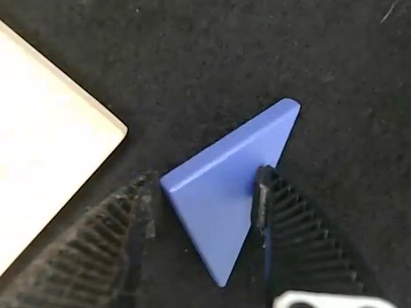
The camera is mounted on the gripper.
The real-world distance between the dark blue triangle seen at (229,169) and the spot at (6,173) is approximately 7 centimetres.
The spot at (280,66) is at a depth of 12 centimetres.
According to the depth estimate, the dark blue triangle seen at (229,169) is 12 centimetres from the camera.
